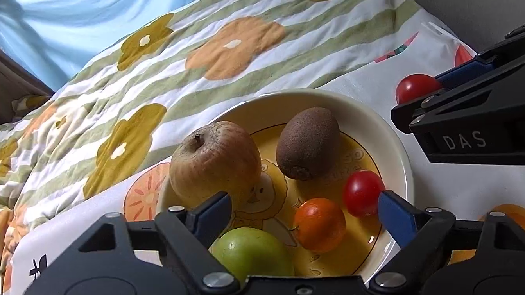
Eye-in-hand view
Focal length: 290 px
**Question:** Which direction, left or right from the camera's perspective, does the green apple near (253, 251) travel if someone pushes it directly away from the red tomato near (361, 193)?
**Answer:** Left.

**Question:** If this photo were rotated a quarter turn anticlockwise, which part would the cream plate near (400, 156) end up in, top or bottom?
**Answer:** Top.

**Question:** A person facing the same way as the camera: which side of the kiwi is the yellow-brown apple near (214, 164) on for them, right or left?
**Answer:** Left.

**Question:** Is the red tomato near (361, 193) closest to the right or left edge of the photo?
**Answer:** Right.

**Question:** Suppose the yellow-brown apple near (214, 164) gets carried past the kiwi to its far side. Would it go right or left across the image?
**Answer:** Right.

